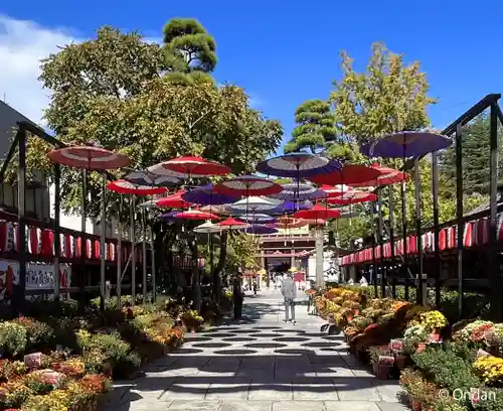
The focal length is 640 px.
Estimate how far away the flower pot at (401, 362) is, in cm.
905.5
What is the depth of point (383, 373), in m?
9.203
